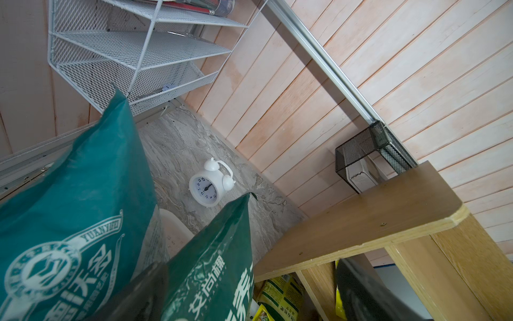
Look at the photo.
the move, not forward, that aims the claw at the big green bag at (x=83, y=222)? Round it.
Answer: left by 10 cm; up by 1 cm
